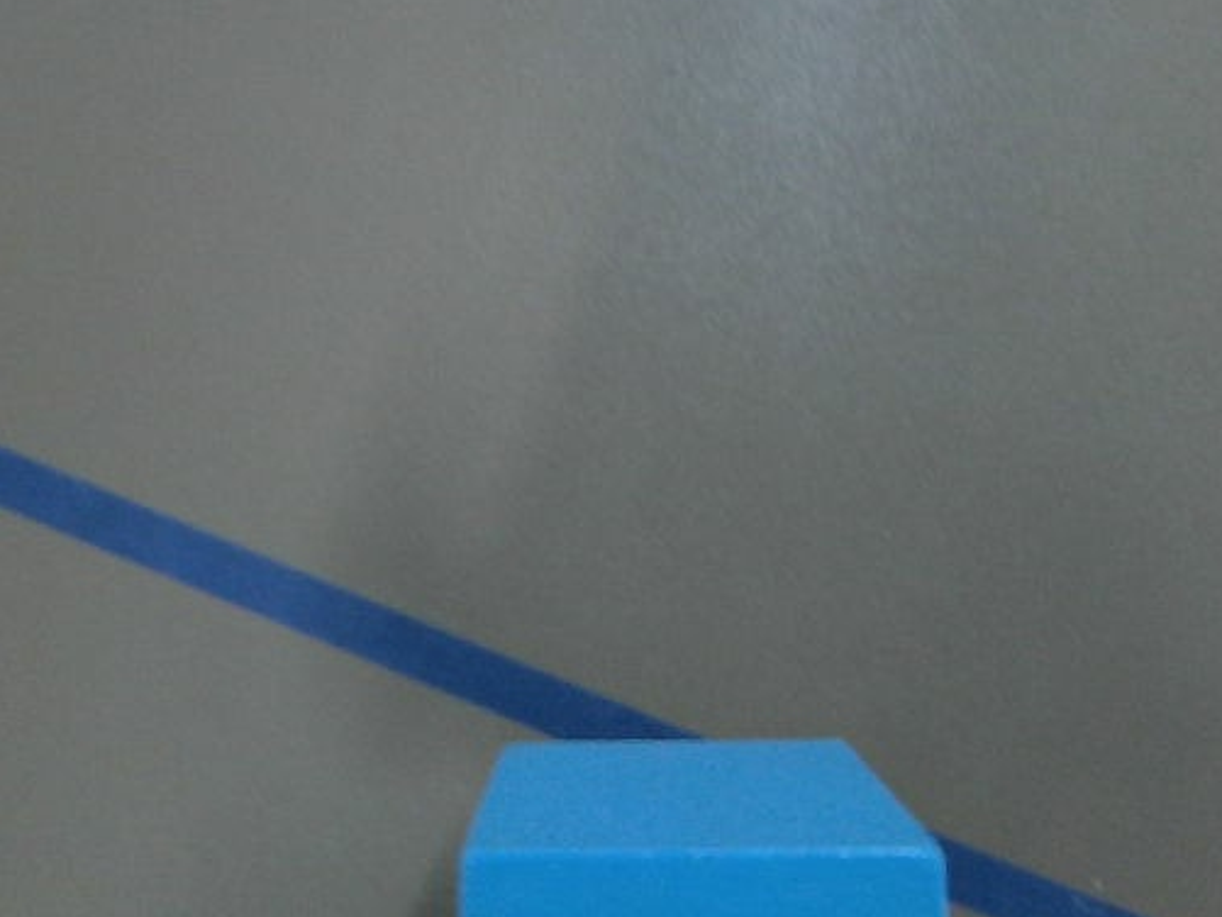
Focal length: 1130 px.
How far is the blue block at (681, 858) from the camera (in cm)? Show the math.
Real size ≈ 4.8 cm
Endpoints: (464, 858), (940, 858)
Apparent size = 940 − 464 = 476 px
Depth = focal length × real size / apparent size = 1130 × 4.8 / 476 = 11.4 cm
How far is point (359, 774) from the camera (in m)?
0.201
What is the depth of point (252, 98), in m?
0.219
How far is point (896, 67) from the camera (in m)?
0.223
